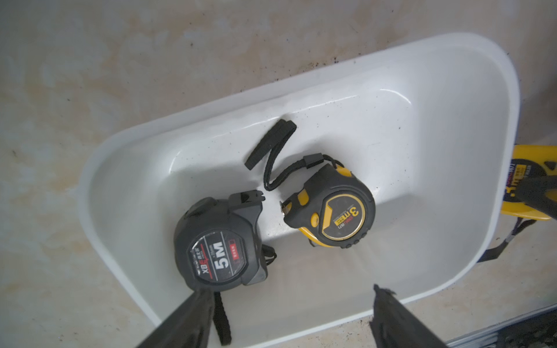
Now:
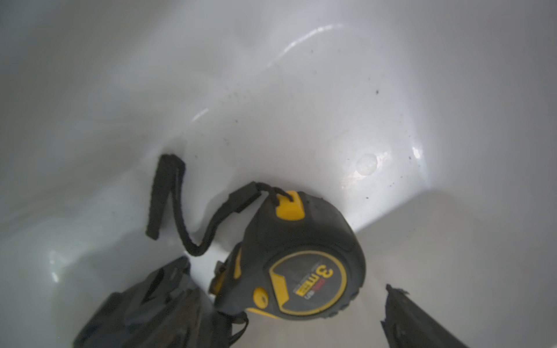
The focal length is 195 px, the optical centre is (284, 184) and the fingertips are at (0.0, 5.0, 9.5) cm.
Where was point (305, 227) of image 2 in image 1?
[352, 180]
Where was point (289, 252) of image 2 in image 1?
[340, 193]
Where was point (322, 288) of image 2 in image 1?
[349, 223]
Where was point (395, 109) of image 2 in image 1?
[405, 140]
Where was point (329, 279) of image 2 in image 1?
[355, 217]
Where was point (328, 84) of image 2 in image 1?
[378, 115]
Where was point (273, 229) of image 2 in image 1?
[334, 178]
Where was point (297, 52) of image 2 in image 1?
[370, 94]
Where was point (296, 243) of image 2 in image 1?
[345, 188]
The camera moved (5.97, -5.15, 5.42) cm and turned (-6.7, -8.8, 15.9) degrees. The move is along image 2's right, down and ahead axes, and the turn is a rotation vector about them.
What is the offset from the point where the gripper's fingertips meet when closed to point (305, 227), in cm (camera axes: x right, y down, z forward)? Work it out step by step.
In image 1: (352, 180)
Lens distortion: small
With the camera's turn undone = (352, 180) rotated by (6.7, 8.8, -15.9) degrees = (381, 132)
Disparity in y = 132 - 227 = -95 px
Pixels from centre = 132 - 184 = -52 px
Depth = (focal length * move down - pixels from centre * move ahead) / disparity = (195 * (-5.15) - (-52) * 5.42) / (-95) = (-1004.25 - (-281.84)) / (-95) = -722.41 / (-95) = 7.6 cm
Right of the camera = (x - centre x) * depth / focal length = (305 - 284) * 7.6 / 195 = 0.8 cm
Down from the camera = (y - centre y) * depth / focal length = (227 - 184) * 7.6 / 195 = 1.7 cm
Offset = (right, down, depth) - fingertips = (0.8, 1.7, 7.6) - (0.0, 5.0, 9.5) = (0.8, -3.3, -1.9) cm
Is that point where the fingertips would close? no
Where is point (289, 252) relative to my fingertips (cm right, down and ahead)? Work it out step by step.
In image 1: (340, 193)
Lens distortion: small
With the camera's turn undone = (340, 193) rotated by (6.7, 8.8, -15.9) degrees = (371, 149)
Disparity in y = 149 - 252 = -103 px
Pixels from centre = 149 - 184 = -35 px
Depth = (focal length * move down - pixels from centre * move ahead) / disparity = (195 * (-5.15) - (-35) * 5.42) / (-103) = (-1004.25 - (-189.7)) / (-103) = -814.55 / (-103) = 7.9 cm
Right of the camera = (x - centre x) * depth / focal length = (289 - 284) * 7.9 / 195 = 0.2 cm
Down from the camera = (y - centre y) * depth / focal length = (252 - 184) * 7.9 / 195 = 2.8 cm
Offset = (right, down, depth) - fingertips = (0.2, 2.8, 7.9) - (0.0, 5.0, 9.5) = (0.2, -2.2, -1.6) cm
Is that point where the fingertips would close? no
